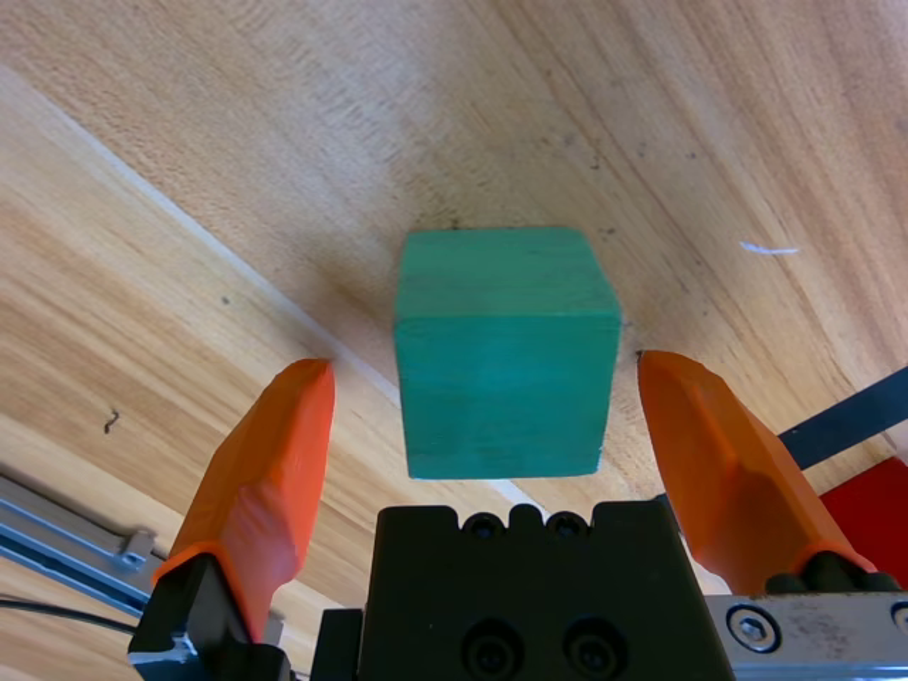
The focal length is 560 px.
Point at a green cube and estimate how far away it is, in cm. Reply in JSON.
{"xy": [508, 315], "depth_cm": 9.6}
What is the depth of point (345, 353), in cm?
14.9
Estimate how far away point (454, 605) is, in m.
0.07
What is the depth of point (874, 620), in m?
0.07
